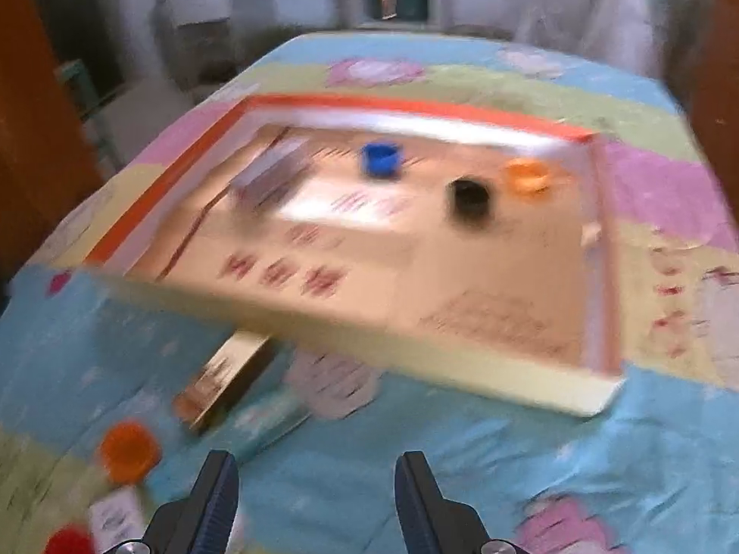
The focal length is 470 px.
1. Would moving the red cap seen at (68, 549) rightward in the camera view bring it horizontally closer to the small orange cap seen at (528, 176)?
yes
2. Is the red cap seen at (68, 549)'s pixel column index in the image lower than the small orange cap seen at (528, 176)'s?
yes
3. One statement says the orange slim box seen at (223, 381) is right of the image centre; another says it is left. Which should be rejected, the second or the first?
the first
